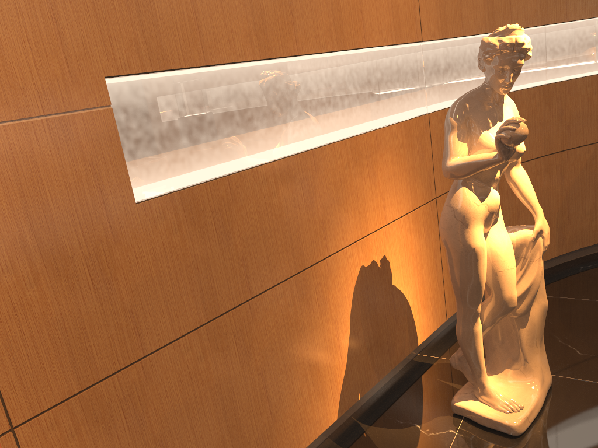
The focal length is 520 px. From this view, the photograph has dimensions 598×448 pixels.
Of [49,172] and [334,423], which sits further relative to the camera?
[334,423]

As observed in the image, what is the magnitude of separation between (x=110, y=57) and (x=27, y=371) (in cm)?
97

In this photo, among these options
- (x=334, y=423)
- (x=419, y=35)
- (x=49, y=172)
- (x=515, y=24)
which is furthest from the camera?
(x=419, y=35)

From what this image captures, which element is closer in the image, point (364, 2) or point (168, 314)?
point (168, 314)

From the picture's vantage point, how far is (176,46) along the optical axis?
1.77 meters

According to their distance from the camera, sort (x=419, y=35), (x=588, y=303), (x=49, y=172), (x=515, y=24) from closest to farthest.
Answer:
(x=49, y=172) < (x=515, y=24) < (x=419, y=35) < (x=588, y=303)

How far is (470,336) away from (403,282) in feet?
1.87

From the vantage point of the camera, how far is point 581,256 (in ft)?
14.0

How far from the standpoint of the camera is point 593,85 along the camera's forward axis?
3.88m

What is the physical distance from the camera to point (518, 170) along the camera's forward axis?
242 cm

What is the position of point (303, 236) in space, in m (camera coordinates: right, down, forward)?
(0.02, 0.06, 2.31)

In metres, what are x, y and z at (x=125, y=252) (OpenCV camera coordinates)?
(-0.56, 0.09, 1.69)

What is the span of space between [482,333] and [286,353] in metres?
0.97

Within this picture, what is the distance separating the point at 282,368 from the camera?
227cm

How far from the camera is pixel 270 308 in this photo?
2.19 meters

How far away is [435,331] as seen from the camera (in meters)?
3.41

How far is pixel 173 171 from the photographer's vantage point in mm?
1804

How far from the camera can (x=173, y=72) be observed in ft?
5.82

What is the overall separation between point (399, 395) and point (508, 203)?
1.70m

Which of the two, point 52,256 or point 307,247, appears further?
point 307,247

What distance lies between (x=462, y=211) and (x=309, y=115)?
79 cm

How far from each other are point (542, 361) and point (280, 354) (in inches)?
56.2

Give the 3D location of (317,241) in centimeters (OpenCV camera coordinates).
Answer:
(8, 8, 238)
